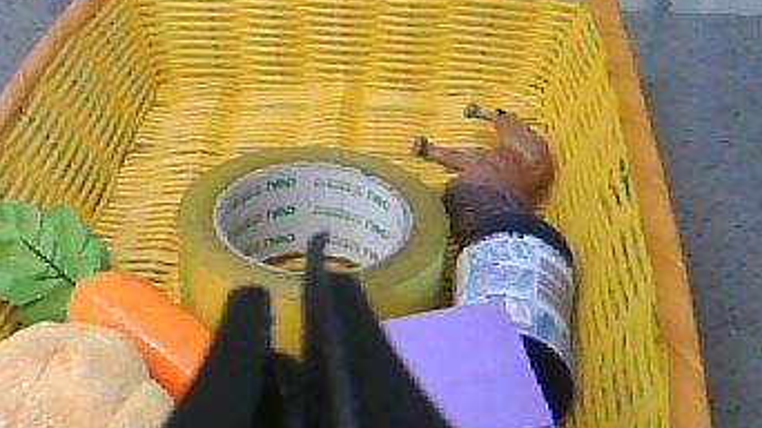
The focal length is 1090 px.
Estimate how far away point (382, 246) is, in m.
0.473
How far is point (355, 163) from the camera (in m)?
0.483
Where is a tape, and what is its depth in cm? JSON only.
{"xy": [250, 215], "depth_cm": 47.7}
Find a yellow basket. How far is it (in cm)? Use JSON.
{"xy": [186, 63], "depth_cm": 63.7}
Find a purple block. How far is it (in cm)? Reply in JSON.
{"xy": [464, 353], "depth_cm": 35.3}
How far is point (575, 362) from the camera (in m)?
0.420
